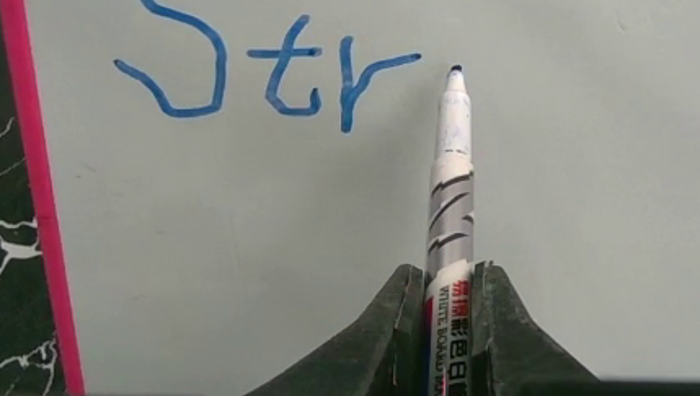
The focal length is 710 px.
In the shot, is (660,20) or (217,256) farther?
(217,256)

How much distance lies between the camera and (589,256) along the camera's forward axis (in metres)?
0.234

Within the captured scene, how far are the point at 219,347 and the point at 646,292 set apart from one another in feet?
0.520

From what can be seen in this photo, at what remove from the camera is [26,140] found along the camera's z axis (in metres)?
0.227

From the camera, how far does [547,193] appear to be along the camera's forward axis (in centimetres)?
21.9

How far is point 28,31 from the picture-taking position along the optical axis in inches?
8.11

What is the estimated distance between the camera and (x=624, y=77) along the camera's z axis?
0.193 meters

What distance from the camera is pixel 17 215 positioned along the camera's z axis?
37.8 centimetres

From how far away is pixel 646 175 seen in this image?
21.2 cm

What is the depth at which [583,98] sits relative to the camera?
7.81 inches

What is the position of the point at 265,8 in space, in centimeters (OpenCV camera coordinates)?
(-2.1, -5.0, 19.4)

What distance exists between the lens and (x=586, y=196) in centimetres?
21.9

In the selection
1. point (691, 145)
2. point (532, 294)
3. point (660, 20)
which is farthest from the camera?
point (532, 294)

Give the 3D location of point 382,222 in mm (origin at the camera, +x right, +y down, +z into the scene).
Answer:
(12, 8, 233)

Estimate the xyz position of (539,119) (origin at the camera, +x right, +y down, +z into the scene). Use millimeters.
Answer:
(56, -23, 204)

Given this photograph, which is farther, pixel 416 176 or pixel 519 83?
pixel 416 176

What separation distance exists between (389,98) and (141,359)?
14.5cm

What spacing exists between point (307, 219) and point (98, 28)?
81 millimetres

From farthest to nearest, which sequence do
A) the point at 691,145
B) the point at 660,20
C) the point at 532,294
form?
1. the point at 532,294
2. the point at 691,145
3. the point at 660,20

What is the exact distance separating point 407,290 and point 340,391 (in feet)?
0.147

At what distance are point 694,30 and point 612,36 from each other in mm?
23

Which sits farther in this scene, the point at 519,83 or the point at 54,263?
the point at 54,263

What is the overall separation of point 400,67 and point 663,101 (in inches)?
3.06
